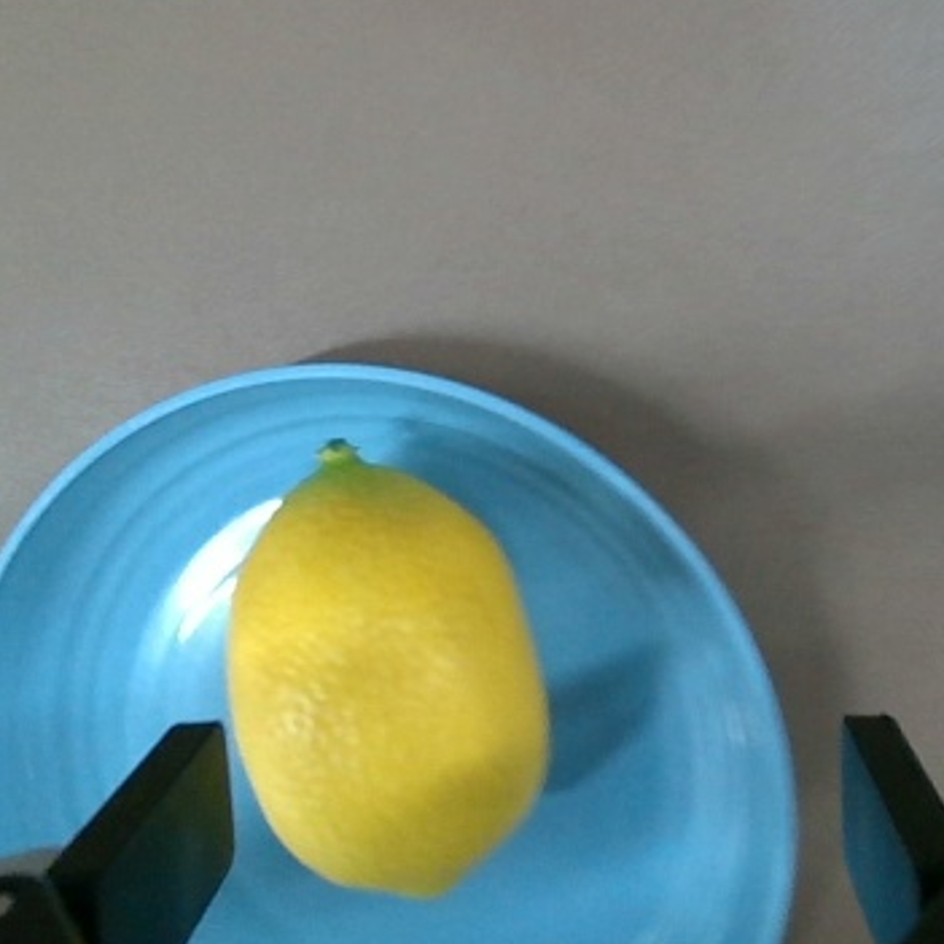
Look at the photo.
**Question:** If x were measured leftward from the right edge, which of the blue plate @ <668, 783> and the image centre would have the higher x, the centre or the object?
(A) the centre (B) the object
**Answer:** A

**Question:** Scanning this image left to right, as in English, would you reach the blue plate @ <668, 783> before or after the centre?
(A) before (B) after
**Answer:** B

